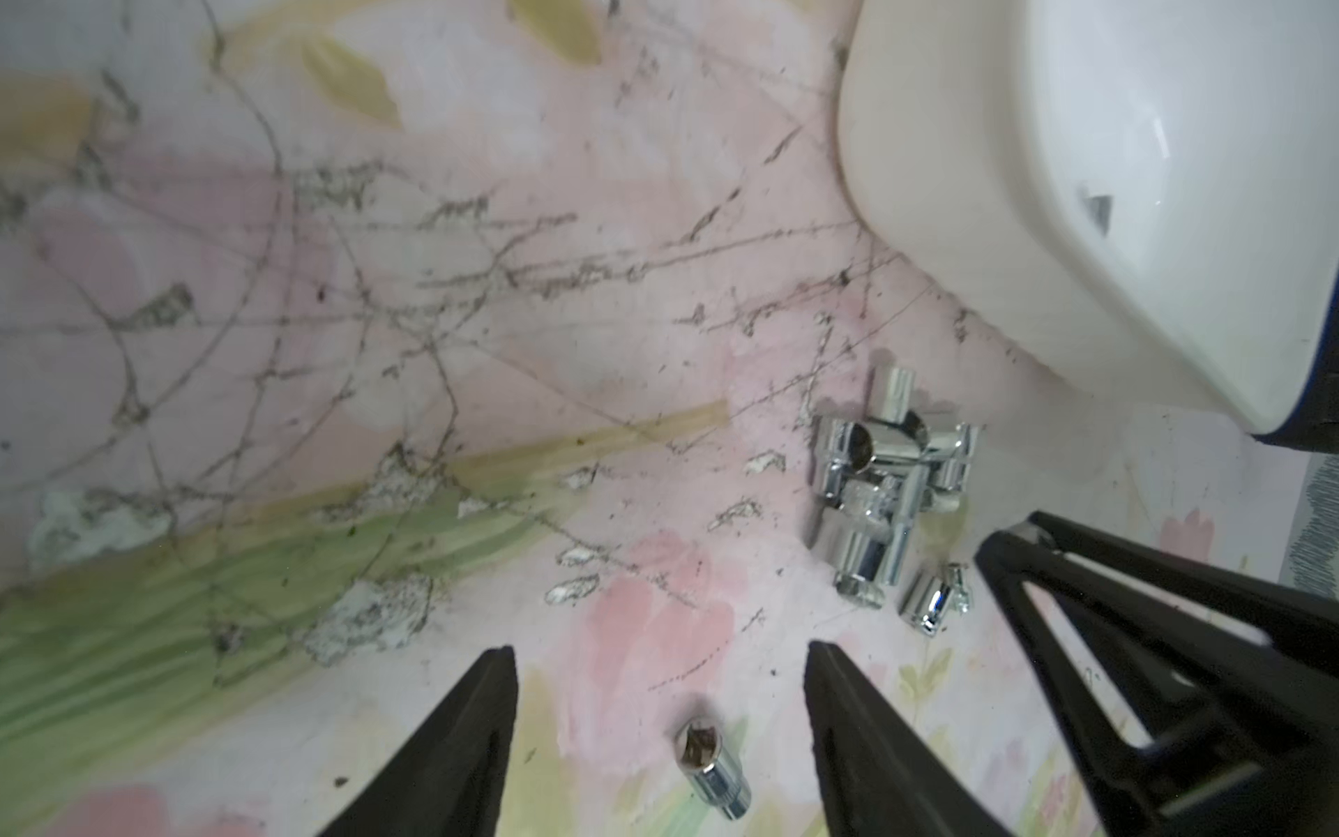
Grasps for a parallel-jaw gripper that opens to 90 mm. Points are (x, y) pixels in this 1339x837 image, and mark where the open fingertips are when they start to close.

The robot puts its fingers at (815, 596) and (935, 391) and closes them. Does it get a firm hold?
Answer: Yes

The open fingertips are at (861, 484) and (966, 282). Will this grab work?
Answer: No

